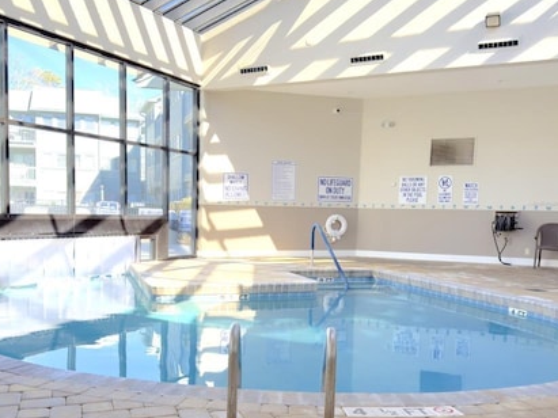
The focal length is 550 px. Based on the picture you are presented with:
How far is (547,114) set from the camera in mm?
9919

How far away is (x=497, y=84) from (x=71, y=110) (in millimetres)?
7006

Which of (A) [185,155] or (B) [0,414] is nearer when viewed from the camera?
(B) [0,414]

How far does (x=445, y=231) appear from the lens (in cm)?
1059

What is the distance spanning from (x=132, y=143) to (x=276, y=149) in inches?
114

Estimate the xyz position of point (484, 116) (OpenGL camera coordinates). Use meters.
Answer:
(3.70, 1.66, -10.32)

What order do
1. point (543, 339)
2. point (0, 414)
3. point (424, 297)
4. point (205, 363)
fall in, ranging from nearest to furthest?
1. point (0, 414)
2. point (205, 363)
3. point (543, 339)
4. point (424, 297)

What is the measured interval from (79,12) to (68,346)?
5010mm

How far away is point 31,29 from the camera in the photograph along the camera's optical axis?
7.14 meters

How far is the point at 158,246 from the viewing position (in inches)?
377

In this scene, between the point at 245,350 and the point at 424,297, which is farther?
the point at 424,297

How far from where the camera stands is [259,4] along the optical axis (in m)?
10.0

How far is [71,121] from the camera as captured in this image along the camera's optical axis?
7869 mm

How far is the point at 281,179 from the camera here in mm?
10744

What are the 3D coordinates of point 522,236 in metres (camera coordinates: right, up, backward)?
(4.35, -0.51, -10.08)

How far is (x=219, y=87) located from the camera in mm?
10332

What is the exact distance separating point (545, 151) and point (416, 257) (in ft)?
9.52

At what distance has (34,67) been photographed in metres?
7.43

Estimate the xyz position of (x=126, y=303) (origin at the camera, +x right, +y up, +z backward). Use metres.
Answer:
(-1.80, -1.12, -6.43)

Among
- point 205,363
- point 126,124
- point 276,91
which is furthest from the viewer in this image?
point 276,91

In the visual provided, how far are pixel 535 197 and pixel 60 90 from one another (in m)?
8.01

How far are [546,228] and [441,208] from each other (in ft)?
5.92

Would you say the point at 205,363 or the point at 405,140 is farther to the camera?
the point at 405,140
